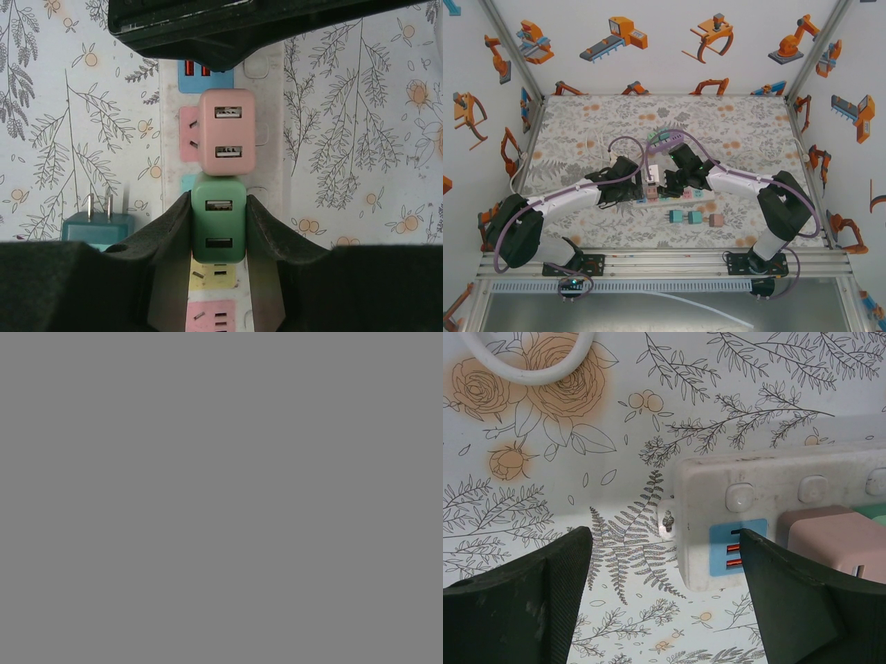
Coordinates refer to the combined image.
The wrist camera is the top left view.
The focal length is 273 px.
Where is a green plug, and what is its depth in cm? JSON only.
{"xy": [218, 220], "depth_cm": 12.6}
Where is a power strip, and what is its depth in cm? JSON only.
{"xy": [271, 179], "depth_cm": 17.5}
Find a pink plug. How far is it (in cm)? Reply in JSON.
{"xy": [227, 131], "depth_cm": 12.4}
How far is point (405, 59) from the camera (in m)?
0.210
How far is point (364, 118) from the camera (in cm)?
21.1
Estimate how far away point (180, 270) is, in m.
0.088
